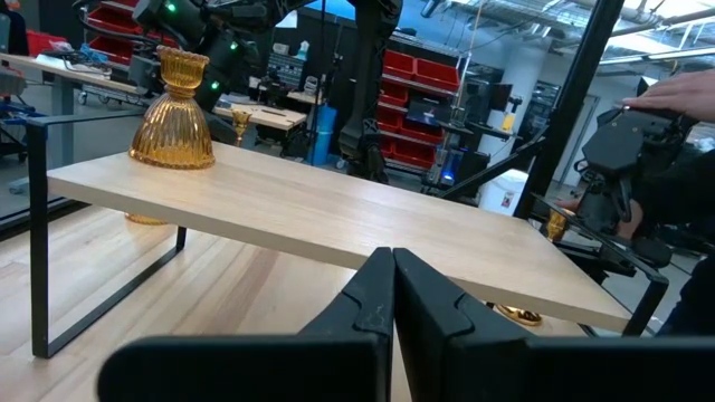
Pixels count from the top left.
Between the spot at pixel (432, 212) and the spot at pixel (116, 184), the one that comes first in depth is the spot at pixel (116, 184).
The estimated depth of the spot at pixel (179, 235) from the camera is 47.0 cm.
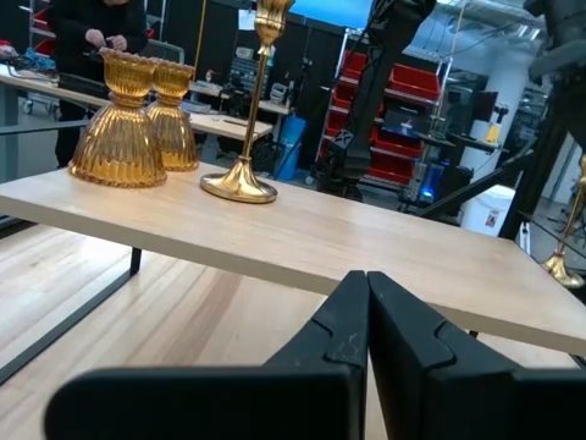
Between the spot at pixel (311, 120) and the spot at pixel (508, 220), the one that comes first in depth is the spot at pixel (508, 220).
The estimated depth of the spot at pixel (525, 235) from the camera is 70.3 cm.
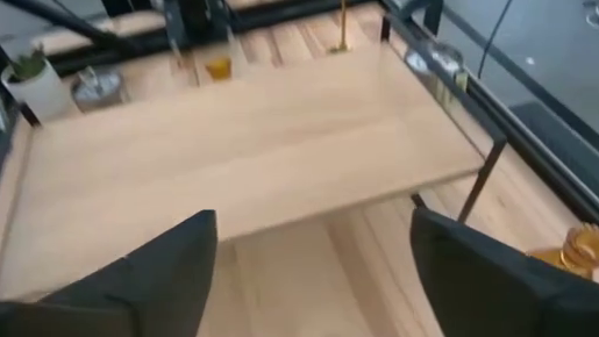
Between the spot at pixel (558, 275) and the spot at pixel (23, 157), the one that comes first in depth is the spot at pixel (558, 275).
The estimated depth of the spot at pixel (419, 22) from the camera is 68.9 cm.
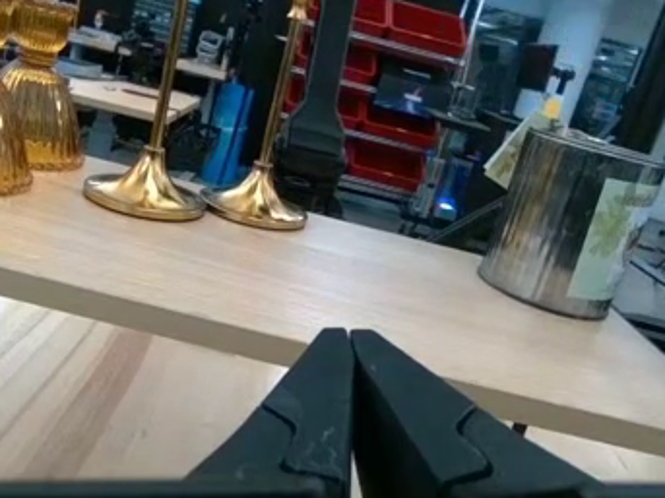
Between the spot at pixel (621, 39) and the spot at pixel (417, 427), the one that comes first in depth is the spot at pixel (417, 427).
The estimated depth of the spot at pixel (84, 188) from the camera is 32.7 cm.
